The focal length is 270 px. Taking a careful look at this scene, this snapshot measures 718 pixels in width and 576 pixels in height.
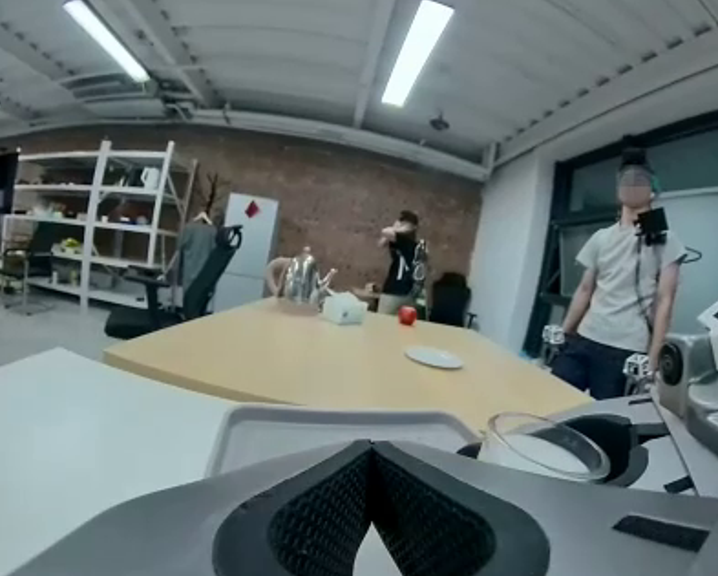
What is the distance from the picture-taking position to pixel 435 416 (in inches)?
11.79

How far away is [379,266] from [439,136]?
6.142ft

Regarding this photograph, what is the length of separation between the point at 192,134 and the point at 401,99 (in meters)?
2.703

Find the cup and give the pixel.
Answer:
(547, 447)

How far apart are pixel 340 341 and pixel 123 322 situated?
130.1 cm

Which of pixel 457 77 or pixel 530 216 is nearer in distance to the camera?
pixel 457 77

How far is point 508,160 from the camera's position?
9.470ft

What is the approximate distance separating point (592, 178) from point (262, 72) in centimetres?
355.0

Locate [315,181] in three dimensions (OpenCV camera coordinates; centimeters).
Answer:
(-55.2, -133.9, 336.6)

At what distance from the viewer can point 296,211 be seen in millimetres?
3369

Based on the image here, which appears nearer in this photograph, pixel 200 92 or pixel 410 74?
pixel 410 74

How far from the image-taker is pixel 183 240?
106.48 inches

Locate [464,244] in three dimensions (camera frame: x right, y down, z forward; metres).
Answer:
(1.452, -0.616, 3.641)

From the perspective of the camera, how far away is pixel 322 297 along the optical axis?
3.295 feet

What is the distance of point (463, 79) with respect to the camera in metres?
2.124

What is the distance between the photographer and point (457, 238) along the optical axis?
3624 mm

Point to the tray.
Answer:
[300,430]

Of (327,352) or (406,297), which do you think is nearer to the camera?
(327,352)

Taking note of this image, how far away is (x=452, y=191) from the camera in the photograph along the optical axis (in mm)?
3570
